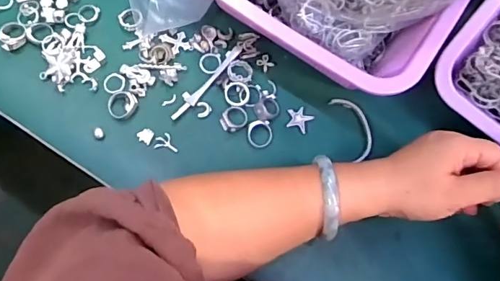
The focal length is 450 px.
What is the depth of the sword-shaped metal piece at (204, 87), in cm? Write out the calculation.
Edges: (242, 46), (172, 120)
Actual size ≈ 9.8 cm
Size in pixels = √((242 − 172)² + (120 − 46)²) = 102 px
Depth = focal length × actual size / size in pixels = 450 × 9.8 / 102 = 43.2 cm
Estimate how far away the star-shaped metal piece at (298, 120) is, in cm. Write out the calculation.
Edges: (287, 109), (311, 120)
Actual size ≈ 2.5 cm
Size in pixels = √((311 − 287)² + (120 − 109)²) = 26 px
Depth = focal length × actual size / size in pixels = 450 × 2.5 / 26 = 43.3 cm
